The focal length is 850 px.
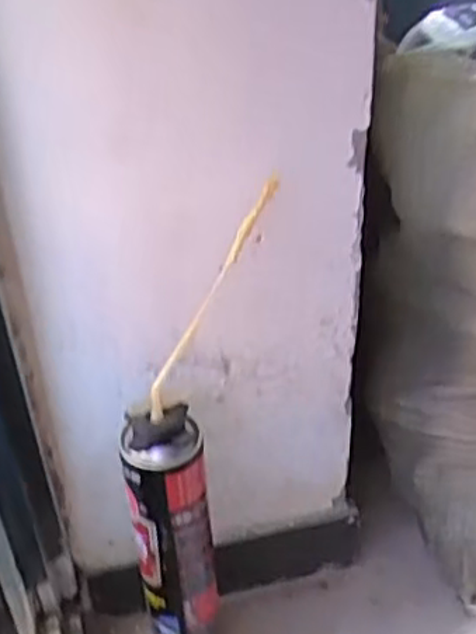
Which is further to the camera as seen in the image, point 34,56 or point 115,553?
point 115,553

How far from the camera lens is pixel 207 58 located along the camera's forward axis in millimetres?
545

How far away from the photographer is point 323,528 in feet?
2.756

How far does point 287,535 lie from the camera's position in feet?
2.723

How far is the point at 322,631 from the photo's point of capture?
2.695 feet

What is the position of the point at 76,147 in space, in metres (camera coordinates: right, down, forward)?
(-0.121, -0.125, 0.652)

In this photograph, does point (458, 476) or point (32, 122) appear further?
point (458, 476)

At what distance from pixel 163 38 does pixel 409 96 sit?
0.270 meters

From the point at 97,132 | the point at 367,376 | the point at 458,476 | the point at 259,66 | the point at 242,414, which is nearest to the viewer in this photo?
the point at 259,66

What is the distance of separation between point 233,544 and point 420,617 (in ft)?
0.655

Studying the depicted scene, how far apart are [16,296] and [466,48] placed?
0.402 meters

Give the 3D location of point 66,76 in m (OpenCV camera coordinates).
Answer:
(-0.115, -0.160, 0.590)

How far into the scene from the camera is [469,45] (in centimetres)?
71.1

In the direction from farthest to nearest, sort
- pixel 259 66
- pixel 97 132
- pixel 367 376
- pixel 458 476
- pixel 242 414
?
pixel 367 376 → pixel 458 476 → pixel 242 414 → pixel 97 132 → pixel 259 66

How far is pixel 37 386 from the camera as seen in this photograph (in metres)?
0.671

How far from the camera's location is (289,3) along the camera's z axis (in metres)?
0.499

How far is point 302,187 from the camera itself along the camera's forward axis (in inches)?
25.04

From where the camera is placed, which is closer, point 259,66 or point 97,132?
point 259,66

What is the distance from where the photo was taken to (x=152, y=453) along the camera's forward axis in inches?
24.34

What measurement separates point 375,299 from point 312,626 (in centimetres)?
33.2

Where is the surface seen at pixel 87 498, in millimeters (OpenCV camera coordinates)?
(-136, 165, 757)

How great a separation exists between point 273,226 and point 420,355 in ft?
0.896

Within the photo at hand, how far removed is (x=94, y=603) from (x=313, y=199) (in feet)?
1.496
